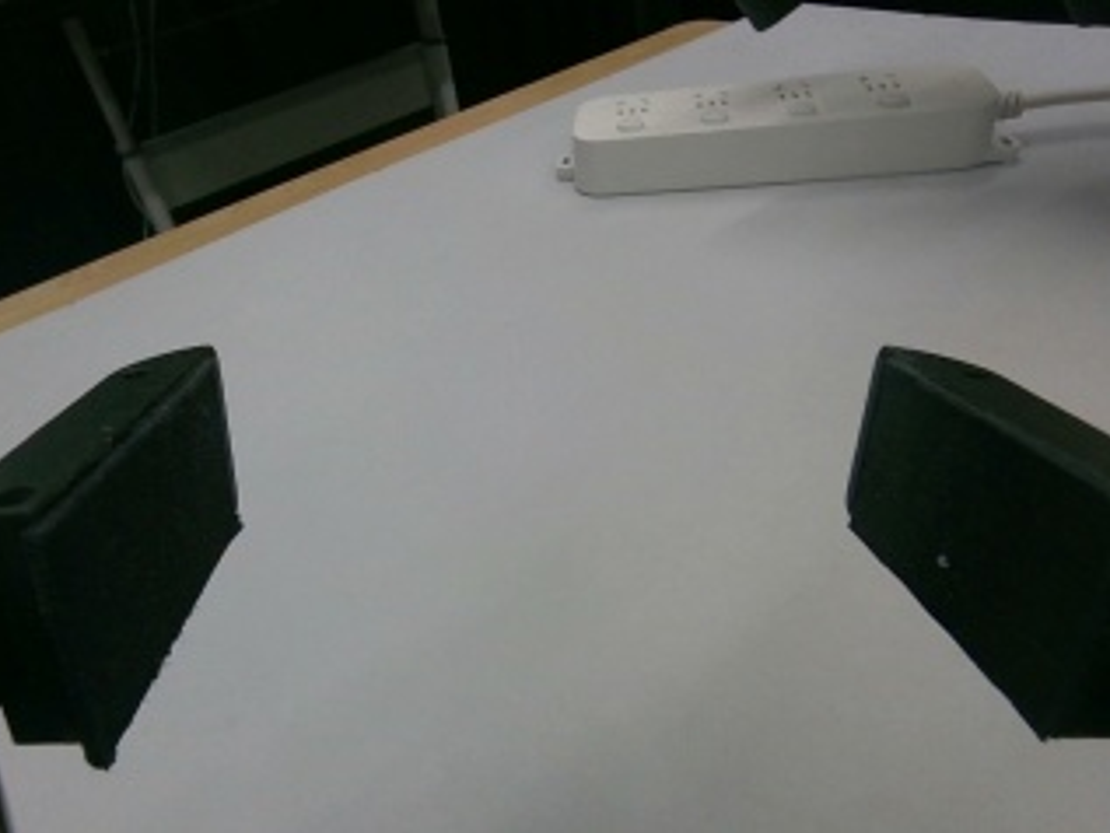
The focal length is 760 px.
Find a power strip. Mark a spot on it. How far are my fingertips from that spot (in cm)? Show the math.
Where the fingertips would meet: pixel (559, 463), depth ~ 11.2 cm
Power strip: pixel (901, 120), depth ~ 35.4 cm
Ahead = object depth - fingertip depth = 35.4 - 11.2 = 24.2 cm
Right of the fingertips ~ 18.5 cm
Down from the fingertips ~ -14.7 cm
Distance = sqrt(ahead**2 + right**2 + down**2) = sqrt(24.2**2 + 18.5**2 + (-14.7)**2) = 33.8 cm
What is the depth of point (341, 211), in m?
0.45
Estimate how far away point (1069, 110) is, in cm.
40.4
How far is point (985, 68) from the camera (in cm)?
47.0
